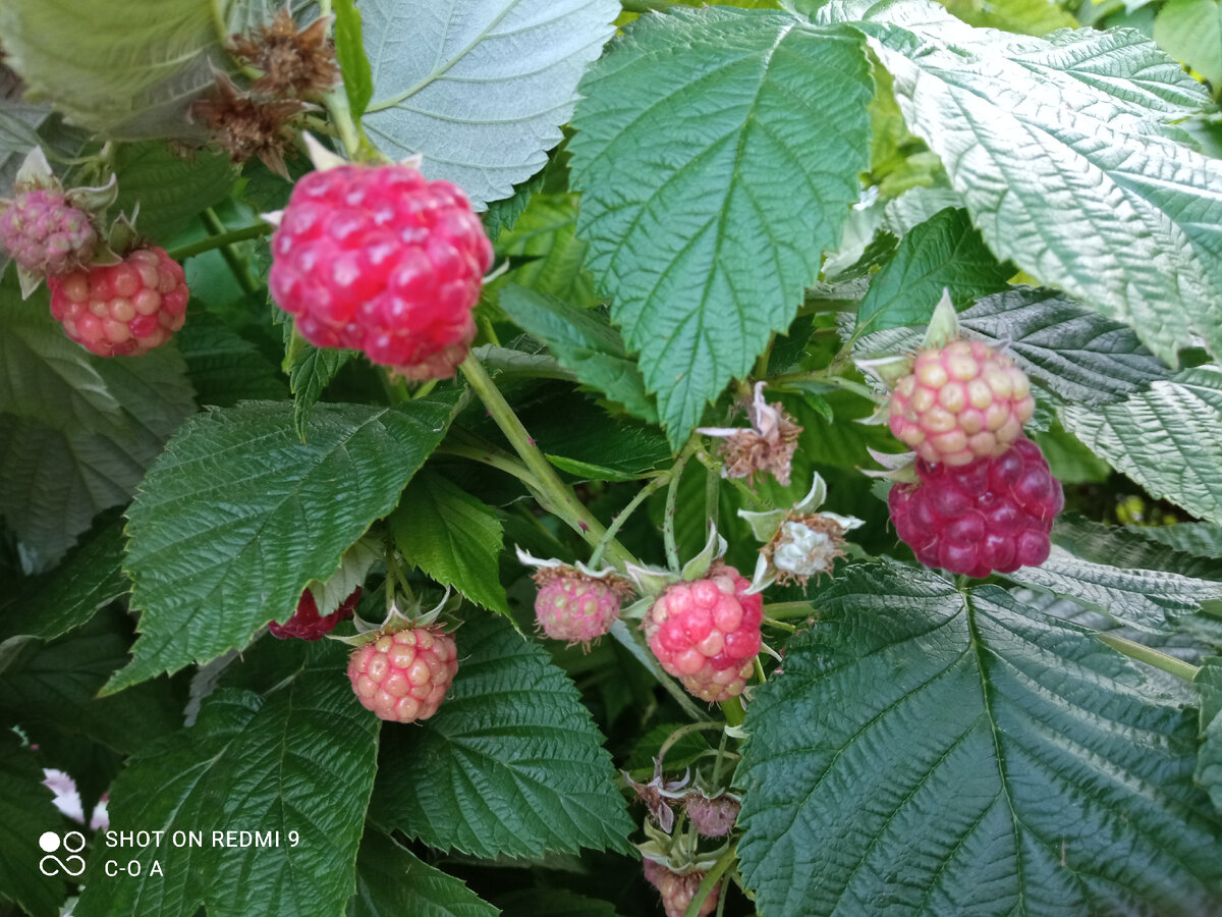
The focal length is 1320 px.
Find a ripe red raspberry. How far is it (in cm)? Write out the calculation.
Pixel: (381, 265)
Endpoints: (288, 200), (475, 334)
Span in pixels = sqrt((475 - 288)^2 + (334 - 200)^2) = 230 px
Real span: about 2.5 cm
Distance from the camera = focal length * real span / span in pixels = 1320 * 2.5 / 230 = 14.3 cm
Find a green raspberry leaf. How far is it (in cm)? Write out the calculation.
Pixel: (716, 187)
Endpoints: (672, 440), (757, 14)
Span in pixels = sqrt((757 - 672)^2 + (440 - 14)^2) = 434 px
Real span: about 5.5 cm
Distance from the camera = focal length * real span / span in pixels = 1320 * 5.5 / 434 = 16.7 cm
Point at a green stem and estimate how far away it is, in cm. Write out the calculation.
Pixel: (540, 465)
Endpoints: (464, 362), (616, 564)
Span in pixels = sqrt((616 - 464)^2 + (564 - 362)^2) = 253 px
Real span: about 3.5 cm
Distance from the camera = focal length * real span / span in pixels = 1320 * 3.5 / 253 = 18.3 cm
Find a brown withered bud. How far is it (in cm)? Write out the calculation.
Pixel: (248, 123)
Endpoints: (200, 99), (286, 146)
Span in pixels = sqrt((286 - 200)^2 + (146 - 99)^2) = 98 px
Real span: about 1.3 cm
Distance from the camera = focal length * real span / span in pixels = 1320 * 1.3 / 98 = 17.5 cm
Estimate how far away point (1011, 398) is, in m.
0.154
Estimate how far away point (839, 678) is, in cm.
19.1
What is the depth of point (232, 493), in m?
0.189
